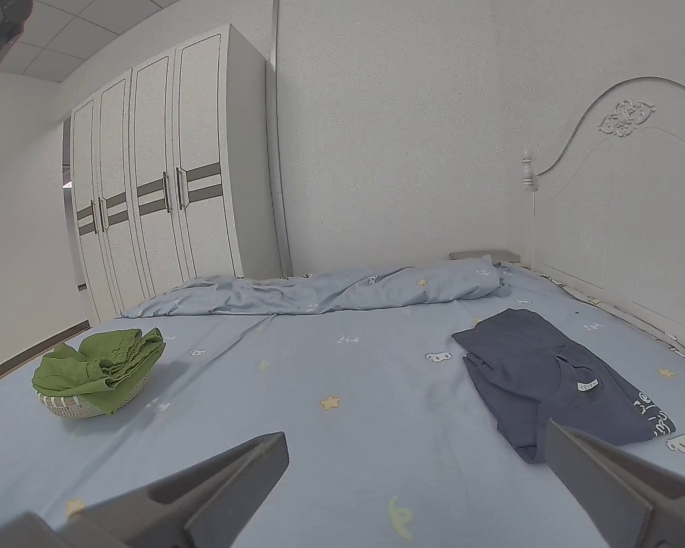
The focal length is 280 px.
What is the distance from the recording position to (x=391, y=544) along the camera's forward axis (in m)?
0.188

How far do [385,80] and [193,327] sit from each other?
1813mm

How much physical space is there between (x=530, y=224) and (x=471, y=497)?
1283 millimetres

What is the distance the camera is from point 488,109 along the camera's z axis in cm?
156.5

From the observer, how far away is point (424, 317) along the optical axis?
74.5cm

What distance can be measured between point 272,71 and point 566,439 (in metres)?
2.379

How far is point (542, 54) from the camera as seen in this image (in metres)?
0.836

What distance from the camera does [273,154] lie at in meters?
1.937

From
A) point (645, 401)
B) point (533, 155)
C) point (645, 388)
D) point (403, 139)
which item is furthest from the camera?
point (403, 139)

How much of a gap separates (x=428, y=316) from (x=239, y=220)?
1.251 metres

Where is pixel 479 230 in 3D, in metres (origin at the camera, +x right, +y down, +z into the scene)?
(0.911, -0.312, 1.737)

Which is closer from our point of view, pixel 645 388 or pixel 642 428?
pixel 642 428

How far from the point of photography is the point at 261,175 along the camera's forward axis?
184.7 centimetres

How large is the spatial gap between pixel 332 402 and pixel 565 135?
1137mm

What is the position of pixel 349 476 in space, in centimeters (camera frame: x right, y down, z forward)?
(-0.2, 23.4, 28.3)

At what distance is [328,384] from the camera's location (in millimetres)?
495

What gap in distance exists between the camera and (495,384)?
0.383 meters

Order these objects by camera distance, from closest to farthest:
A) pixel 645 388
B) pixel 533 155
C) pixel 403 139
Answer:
1. pixel 645 388
2. pixel 533 155
3. pixel 403 139

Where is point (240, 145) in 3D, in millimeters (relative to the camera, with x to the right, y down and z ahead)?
(-620, -749, 1598)

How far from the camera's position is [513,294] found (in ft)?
2.687

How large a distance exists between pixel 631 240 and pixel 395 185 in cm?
146.6

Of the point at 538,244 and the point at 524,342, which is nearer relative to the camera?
the point at 524,342

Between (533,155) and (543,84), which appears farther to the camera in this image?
(533,155)
